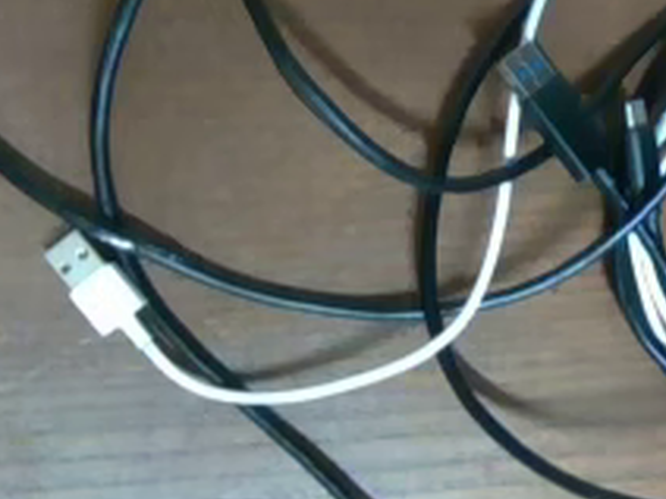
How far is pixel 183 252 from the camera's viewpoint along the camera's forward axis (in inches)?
11.19

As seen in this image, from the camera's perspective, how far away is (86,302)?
27.8 centimetres

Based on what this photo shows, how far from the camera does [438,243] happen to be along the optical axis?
0.953 feet

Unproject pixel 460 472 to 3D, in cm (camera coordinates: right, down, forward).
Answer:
(3.7, 6.4, 28.9)

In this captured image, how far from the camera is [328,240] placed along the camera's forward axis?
0.945ft

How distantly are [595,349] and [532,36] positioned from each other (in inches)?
3.67

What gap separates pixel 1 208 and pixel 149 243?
0.038 metres

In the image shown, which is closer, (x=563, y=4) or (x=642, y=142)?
(x=642, y=142)

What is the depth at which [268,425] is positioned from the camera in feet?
0.928

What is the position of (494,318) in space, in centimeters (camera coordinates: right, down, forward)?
(4.7, 2.0, 29.2)

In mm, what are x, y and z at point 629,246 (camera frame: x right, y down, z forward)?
(86, -1, 286)

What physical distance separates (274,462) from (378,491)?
30 millimetres

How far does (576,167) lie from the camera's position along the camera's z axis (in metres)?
0.275

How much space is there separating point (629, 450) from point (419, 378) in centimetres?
6.8

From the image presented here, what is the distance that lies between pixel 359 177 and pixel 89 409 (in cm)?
9.4

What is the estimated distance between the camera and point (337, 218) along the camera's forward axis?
288 millimetres

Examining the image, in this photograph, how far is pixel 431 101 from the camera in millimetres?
292

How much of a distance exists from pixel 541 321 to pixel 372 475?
2.58 inches

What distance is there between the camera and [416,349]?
27.5cm

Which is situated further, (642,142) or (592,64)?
(592,64)
